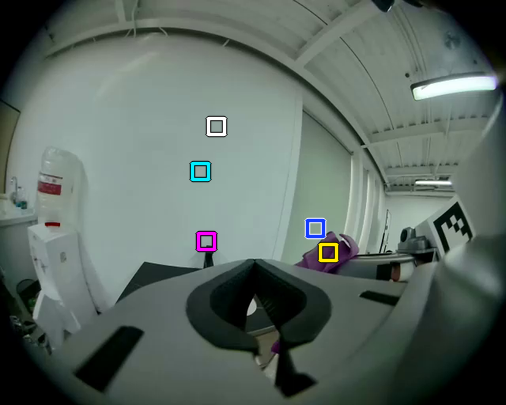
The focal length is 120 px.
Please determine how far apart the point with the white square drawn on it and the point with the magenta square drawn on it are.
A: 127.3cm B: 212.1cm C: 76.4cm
C: 76.4cm
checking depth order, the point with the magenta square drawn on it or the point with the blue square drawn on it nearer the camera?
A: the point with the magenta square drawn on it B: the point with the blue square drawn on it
A: the point with the magenta square drawn on it
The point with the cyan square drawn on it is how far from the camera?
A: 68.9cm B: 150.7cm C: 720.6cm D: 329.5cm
A: 68.9cm
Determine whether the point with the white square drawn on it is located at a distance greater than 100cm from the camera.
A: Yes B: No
B: No
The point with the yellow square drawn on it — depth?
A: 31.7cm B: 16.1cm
B: 16.1cm
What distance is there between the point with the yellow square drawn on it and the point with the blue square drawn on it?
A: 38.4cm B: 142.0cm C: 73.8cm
B: 142.0cm
